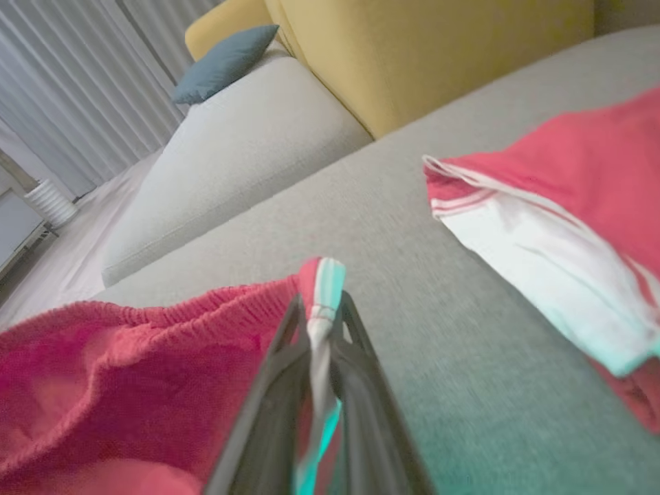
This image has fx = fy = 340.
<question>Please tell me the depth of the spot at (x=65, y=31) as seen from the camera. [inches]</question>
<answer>About 113.3 inches</answer>
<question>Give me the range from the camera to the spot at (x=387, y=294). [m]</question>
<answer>About 0.189 meters</answer>
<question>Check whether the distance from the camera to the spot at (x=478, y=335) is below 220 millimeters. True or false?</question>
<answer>True</answer>
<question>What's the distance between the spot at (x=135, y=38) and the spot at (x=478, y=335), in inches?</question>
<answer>About 151.6 inches</answer>
